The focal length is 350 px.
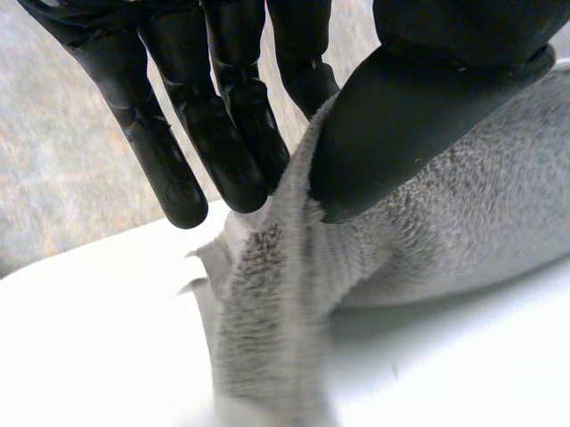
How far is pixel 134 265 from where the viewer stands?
483 mm

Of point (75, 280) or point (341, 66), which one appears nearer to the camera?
point (75, 280)

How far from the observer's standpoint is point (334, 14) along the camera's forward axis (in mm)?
652

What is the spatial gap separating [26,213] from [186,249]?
31.2 centimetres

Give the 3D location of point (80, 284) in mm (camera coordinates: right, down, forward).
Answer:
(-275, 91, 465)

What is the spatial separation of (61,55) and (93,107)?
0.085 meters

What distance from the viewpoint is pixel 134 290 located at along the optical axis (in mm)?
411

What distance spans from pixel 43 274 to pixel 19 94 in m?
0.280

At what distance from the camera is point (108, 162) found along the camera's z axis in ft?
1.960

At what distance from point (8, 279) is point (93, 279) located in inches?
7.94

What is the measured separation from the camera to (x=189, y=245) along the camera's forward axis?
506 mm

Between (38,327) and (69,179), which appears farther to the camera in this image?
(69,179)

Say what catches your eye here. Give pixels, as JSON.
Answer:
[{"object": "towel", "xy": [285, 293]}]

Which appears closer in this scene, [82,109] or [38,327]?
[38,327]

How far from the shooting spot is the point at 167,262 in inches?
18.16

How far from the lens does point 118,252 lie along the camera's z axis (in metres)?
0.546

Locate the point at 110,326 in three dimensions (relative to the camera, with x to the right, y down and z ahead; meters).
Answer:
(-0.177, 0.111, 0.352)

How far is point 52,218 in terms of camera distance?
1.944 ft
